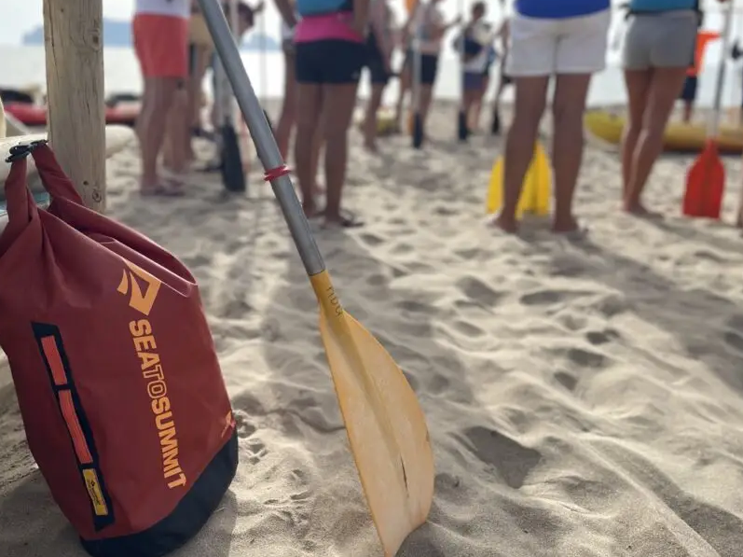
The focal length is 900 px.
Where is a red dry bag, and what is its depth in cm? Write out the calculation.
Location: (109, 369)
Opposite edges: (26, 146), (174, 547)
Size in the image = sqrt((174 - 26)**2 + (547 - 146)**2) = 427 px
Physical size ~ 62.4 cm
Depth = focal length * physical size / size in the image = 900 * 62.4 / 427 = 131.5 cm
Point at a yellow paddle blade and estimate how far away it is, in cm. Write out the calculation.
Location: (377, 423)
Opposite edges: (325, 271), (414, 529)
Size in the image = sqrt((414 - 325)**2 + (529 - 271)**2) = 273 px
Physical size ~ 42.7 cm
Depth = focal length * physical size / size in the image = 900 * 42.7 / 273 = 140.8 cm
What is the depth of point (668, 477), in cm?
149.0
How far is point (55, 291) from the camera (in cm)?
128.4
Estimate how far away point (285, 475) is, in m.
1.467
